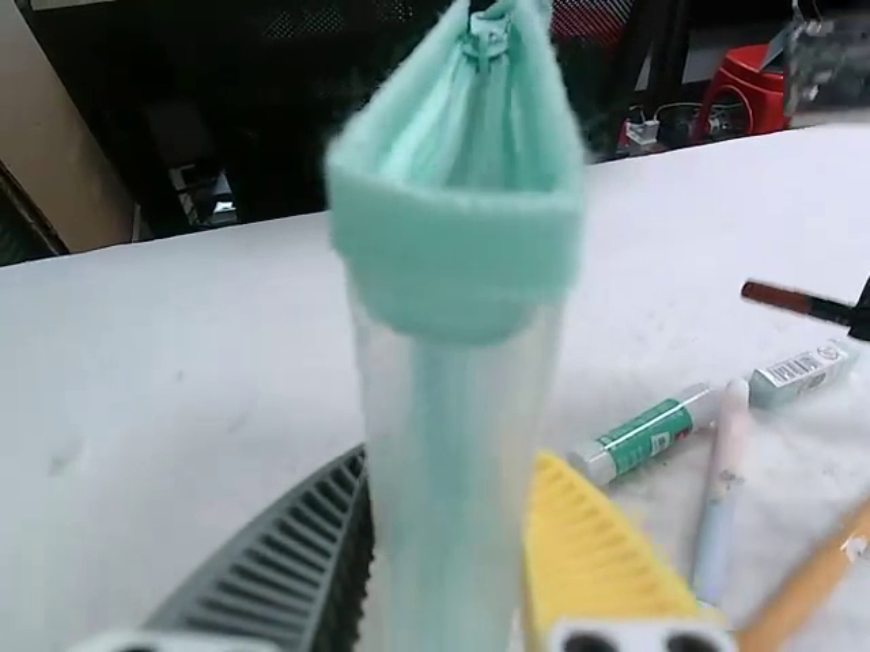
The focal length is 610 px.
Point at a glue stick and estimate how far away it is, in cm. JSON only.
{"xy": [689, 410], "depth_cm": 29.9}
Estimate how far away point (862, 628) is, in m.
0.23
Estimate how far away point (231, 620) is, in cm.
8.2
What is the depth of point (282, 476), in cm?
29.6
